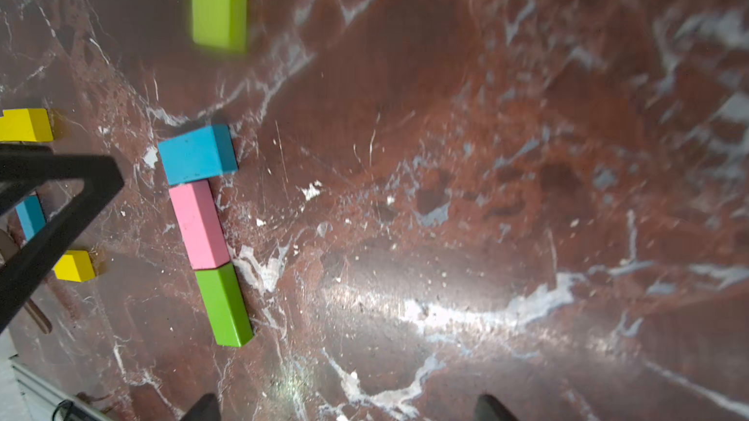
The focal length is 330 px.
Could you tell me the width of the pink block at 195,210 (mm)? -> about 31 mm
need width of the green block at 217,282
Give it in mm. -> about 31 mm
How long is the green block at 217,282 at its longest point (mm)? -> about 60 mm
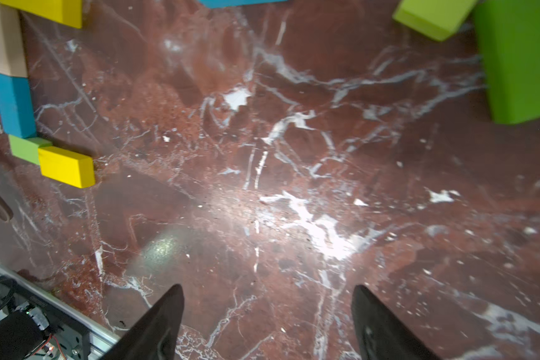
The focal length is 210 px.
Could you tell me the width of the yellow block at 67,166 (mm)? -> about 34 mm
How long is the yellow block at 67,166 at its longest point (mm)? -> about 63 mm
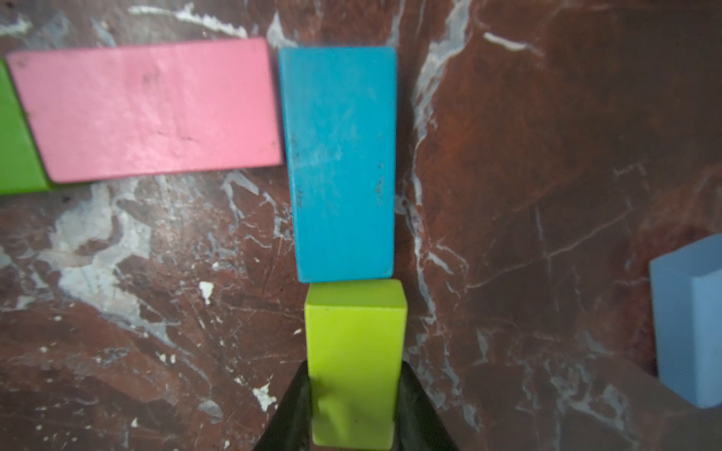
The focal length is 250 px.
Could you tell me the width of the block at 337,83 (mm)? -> about 29 mm
